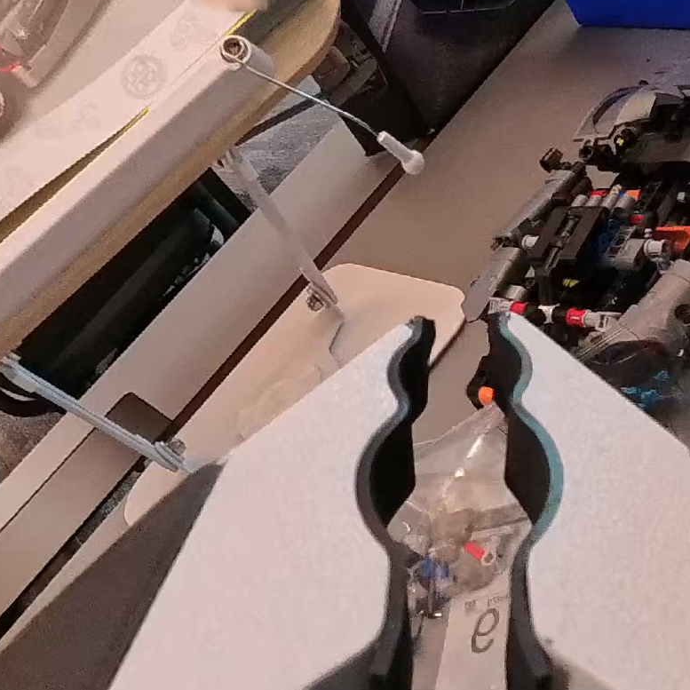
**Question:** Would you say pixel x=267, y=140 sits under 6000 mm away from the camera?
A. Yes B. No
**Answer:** A

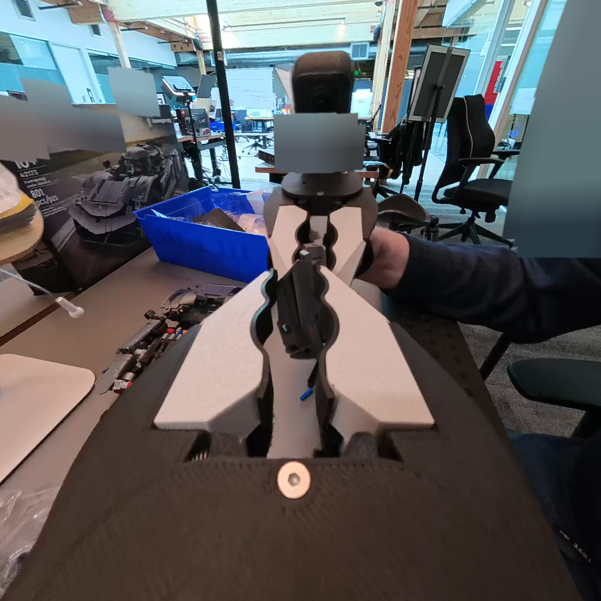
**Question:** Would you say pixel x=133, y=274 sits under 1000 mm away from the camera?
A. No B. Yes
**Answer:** B

